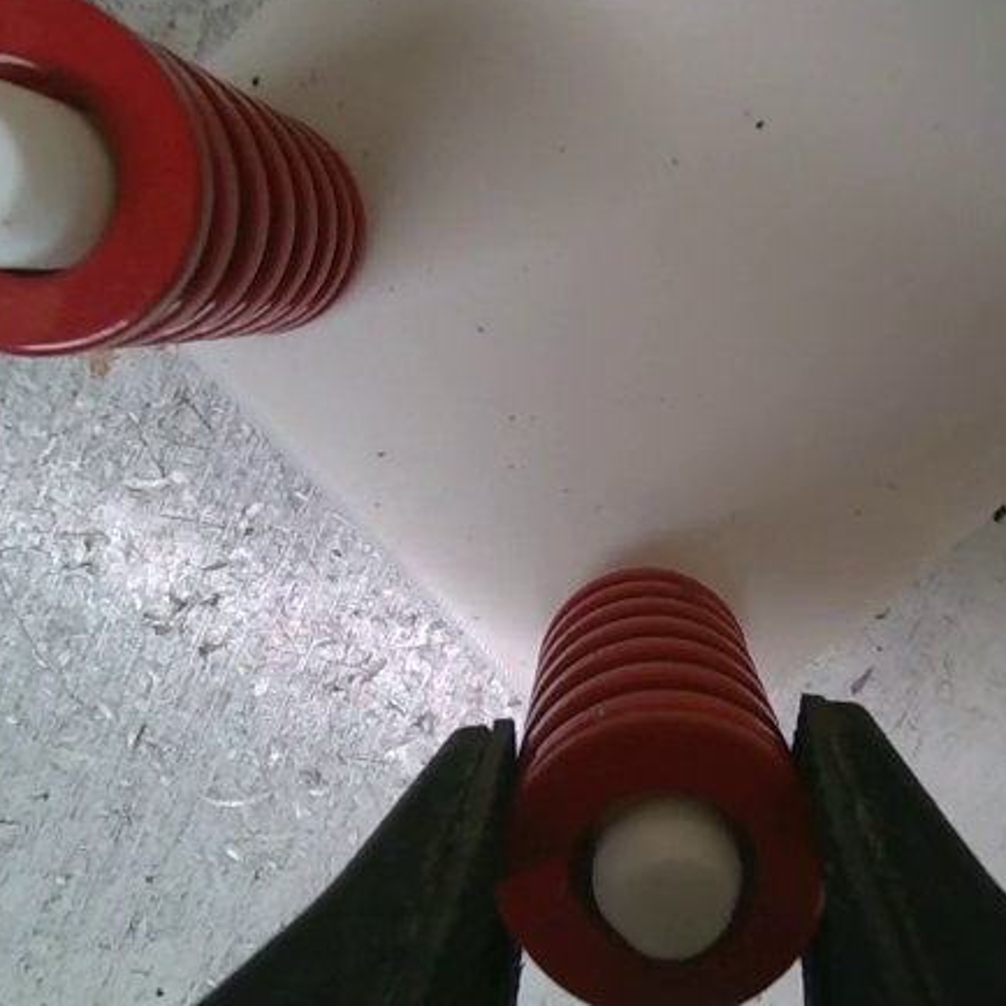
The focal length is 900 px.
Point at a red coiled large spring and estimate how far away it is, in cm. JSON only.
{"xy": [232, 239], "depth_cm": 9.1}
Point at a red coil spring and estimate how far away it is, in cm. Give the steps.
Pixel: (650, 705)
Endpoints: (520, 788), (800, 788)
Size in pixels = 800 - 520 = 280 px
Actual size: about 2.5 cm
Distance = focal length * actual size / size in pixels = 900 * 2.5 / 280 = 8.0 cm
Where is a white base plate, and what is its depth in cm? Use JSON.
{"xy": [793, 212], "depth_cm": 13.8}
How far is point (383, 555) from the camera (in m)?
0.147
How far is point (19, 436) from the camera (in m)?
0.140
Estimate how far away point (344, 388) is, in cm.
14.0
